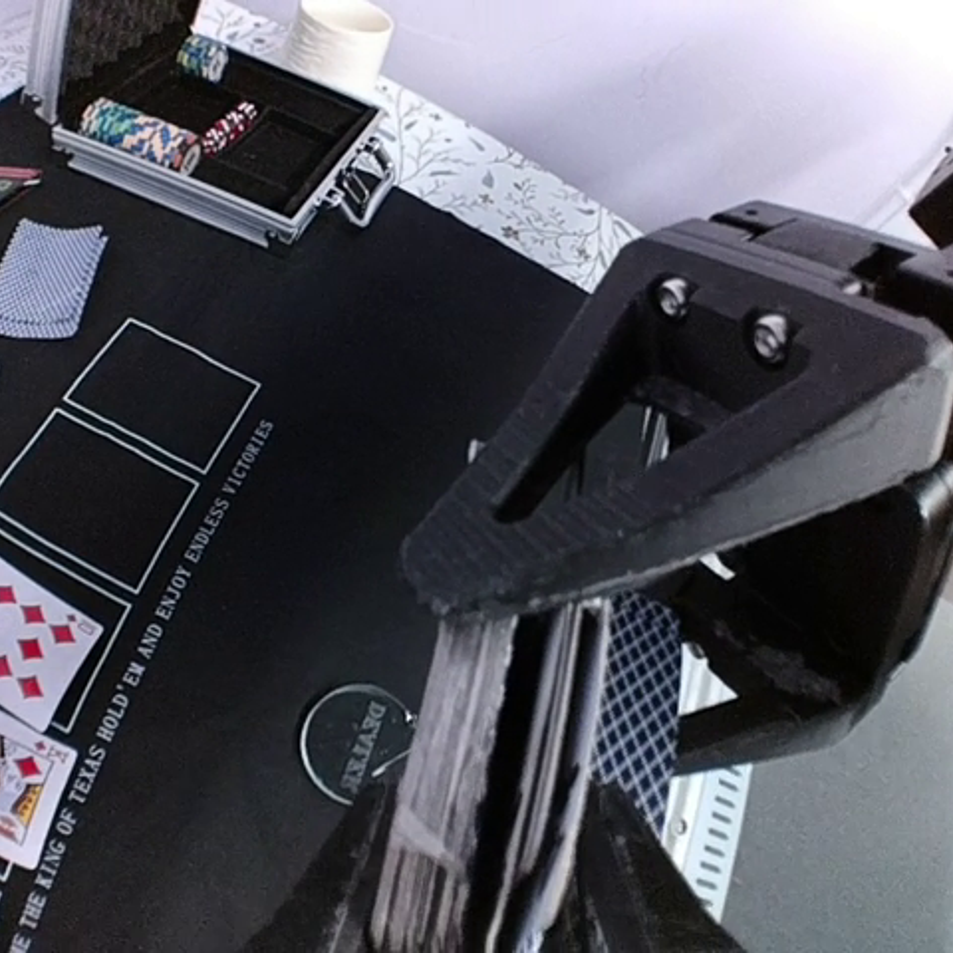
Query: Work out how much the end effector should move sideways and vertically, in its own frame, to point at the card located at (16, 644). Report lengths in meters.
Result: 0.218 m to the left and 0.094 m down
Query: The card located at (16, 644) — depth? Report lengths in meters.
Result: 0.252 m
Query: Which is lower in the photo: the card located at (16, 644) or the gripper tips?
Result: the gripper tips
